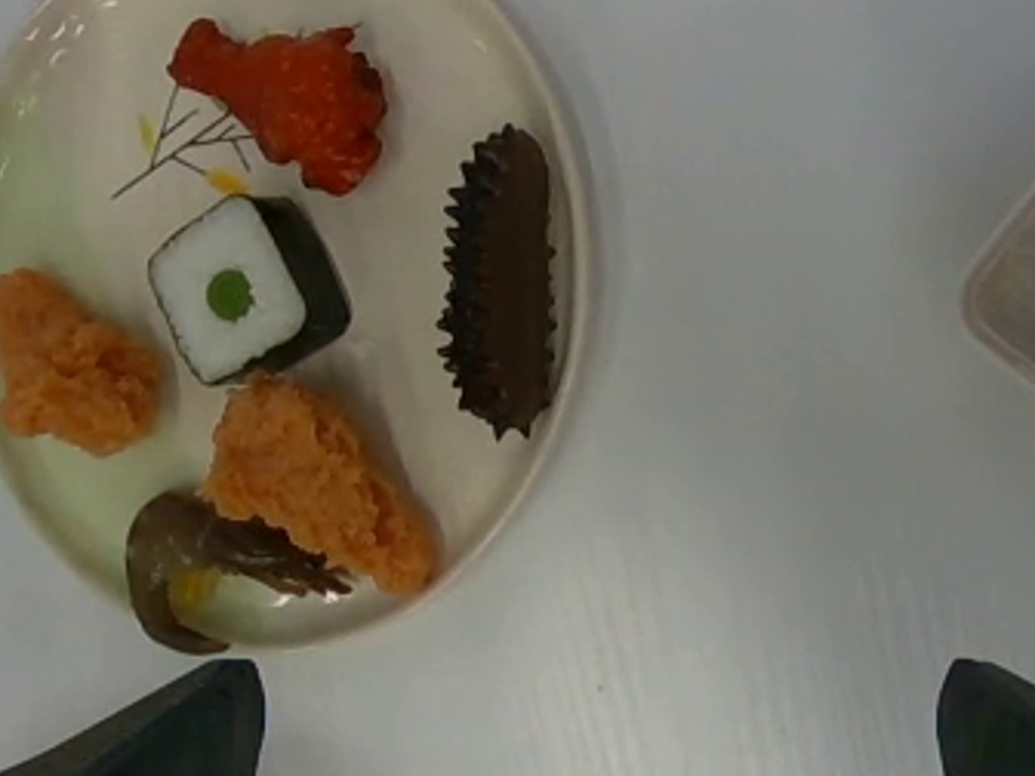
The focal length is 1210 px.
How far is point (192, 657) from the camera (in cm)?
37.2
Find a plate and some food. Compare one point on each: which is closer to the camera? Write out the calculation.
Plate: pixel (81, 173), depth ≈ 35.9 cm
Food: pixel (306, 97), depth ≈ 30.4 cm
Depths: 30.4 < 35.9
Closer: food
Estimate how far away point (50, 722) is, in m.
0.394
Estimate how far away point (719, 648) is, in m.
0.318
